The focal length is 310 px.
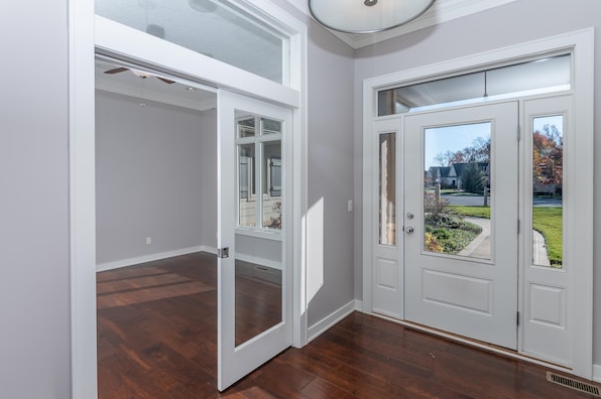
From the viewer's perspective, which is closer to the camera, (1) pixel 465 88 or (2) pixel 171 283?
(1) pixel 465 88

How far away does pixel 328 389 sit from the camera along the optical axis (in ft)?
7.13

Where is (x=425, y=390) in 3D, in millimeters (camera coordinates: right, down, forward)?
(872, 1338, 2158)

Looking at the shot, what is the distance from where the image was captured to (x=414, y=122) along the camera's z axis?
10.1ft

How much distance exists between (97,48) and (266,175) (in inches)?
53.1

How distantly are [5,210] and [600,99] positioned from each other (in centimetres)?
356

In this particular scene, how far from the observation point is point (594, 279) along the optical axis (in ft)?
7.38

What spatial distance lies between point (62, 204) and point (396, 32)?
10.4 feet

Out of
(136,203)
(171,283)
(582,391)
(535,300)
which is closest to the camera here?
(582,391)

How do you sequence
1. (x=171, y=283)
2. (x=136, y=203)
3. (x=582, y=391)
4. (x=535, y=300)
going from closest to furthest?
(x=582, y=391)
(x=535, y=300)
(x=171, y=283)
(x=136, y=203)

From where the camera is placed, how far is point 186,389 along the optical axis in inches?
85.8

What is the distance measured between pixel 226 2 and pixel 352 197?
217 cm

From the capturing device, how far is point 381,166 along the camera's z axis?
11.0 feet

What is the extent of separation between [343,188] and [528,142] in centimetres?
166

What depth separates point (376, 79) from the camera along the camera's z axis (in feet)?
10.8

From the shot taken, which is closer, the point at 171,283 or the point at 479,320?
the point at 479,320

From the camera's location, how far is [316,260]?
9.72ft

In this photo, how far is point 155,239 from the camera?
577cm

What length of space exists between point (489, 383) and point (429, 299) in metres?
0.90

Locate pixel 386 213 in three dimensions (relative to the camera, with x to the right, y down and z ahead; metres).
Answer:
(0.93, 0.15, 3.33)

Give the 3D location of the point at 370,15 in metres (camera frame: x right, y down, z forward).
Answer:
(0.50, -1.31, 2.21)

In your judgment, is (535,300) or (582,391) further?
(535,300)

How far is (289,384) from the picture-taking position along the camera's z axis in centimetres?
223
